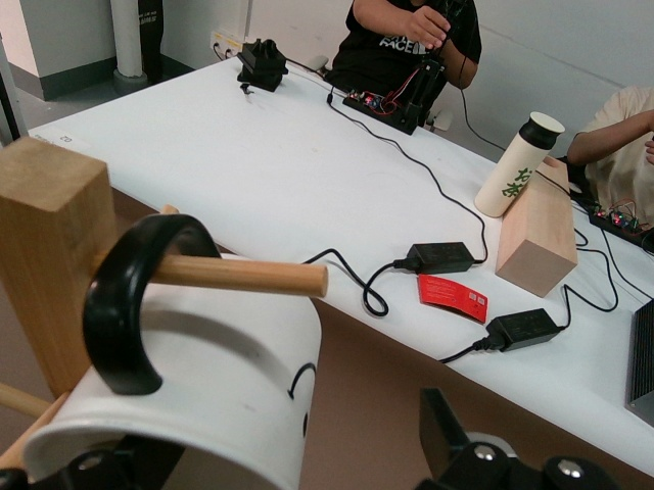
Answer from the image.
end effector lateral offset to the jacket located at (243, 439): Jacket not found.
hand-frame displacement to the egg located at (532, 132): No egg in view.
